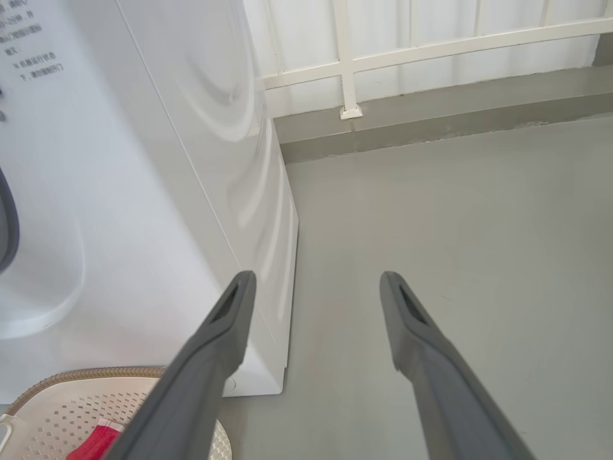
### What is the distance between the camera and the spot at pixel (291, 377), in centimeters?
Close to 47.0 centimeters.

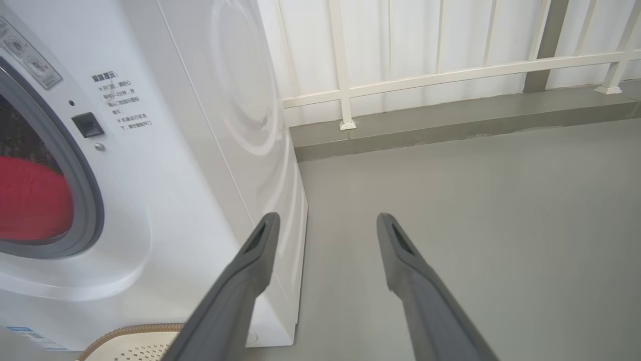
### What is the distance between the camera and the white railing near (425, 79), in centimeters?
Close to 94.1 centimeters.

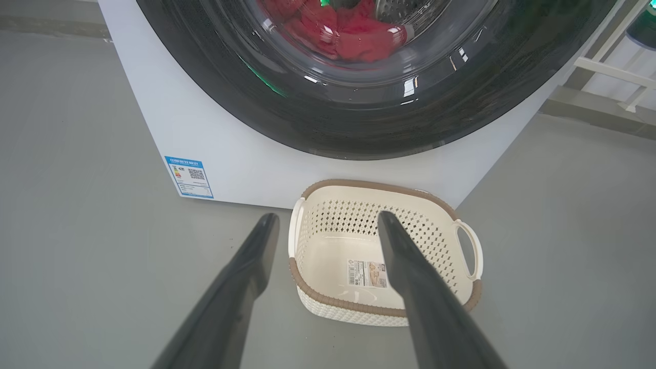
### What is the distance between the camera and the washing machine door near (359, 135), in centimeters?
Close to 34.3 centimeters.

